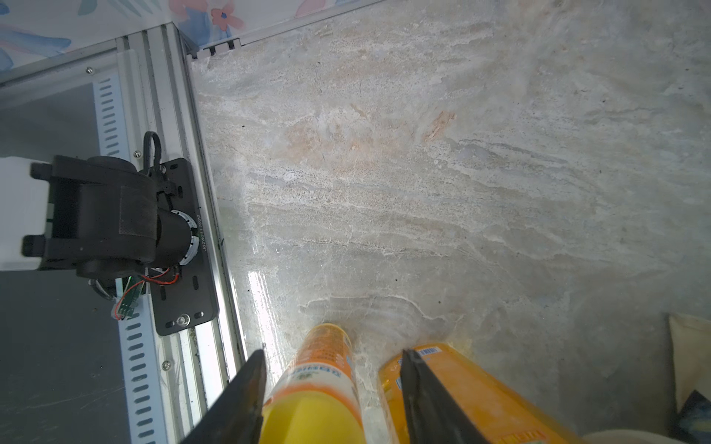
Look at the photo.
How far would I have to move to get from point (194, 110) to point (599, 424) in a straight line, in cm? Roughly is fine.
59 centimeters
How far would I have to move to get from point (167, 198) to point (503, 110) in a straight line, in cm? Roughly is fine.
45 centimeters
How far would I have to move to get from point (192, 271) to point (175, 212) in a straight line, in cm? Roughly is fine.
7 centimeters
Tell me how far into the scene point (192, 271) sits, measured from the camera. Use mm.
300 millimeters
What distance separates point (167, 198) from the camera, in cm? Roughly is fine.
31 centimeters
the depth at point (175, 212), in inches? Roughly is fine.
12 inches
